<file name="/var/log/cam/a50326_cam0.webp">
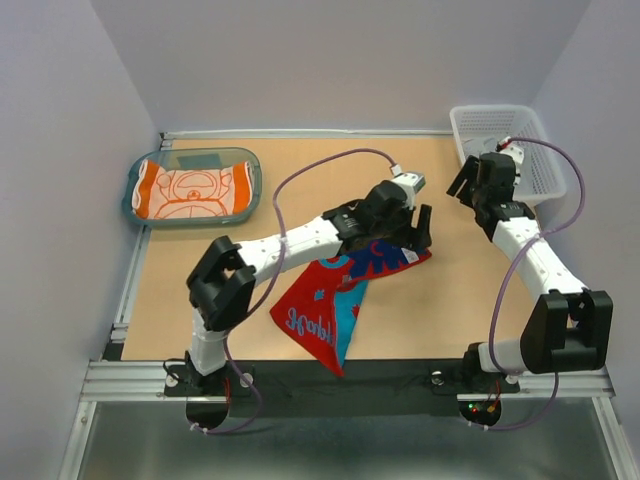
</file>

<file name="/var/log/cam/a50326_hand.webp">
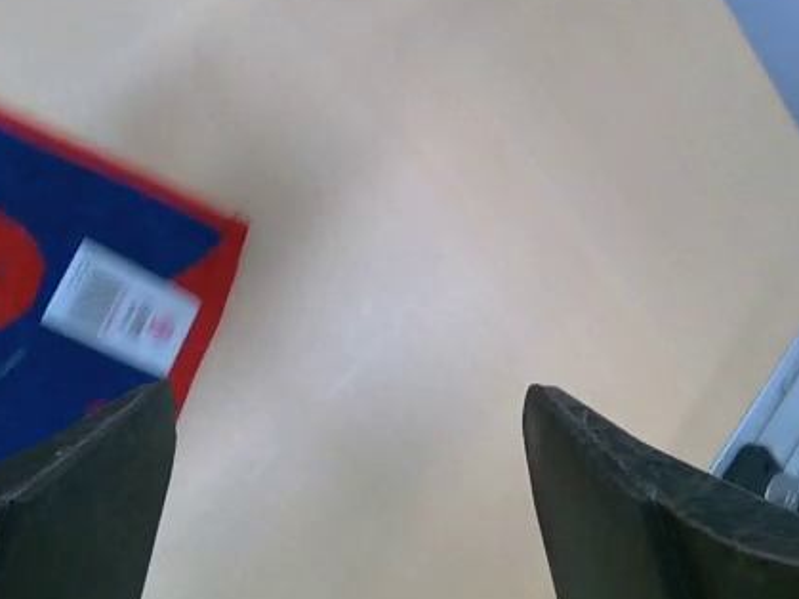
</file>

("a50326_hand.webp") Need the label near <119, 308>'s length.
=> 5.0 cm
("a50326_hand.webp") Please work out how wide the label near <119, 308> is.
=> 3.5 cm
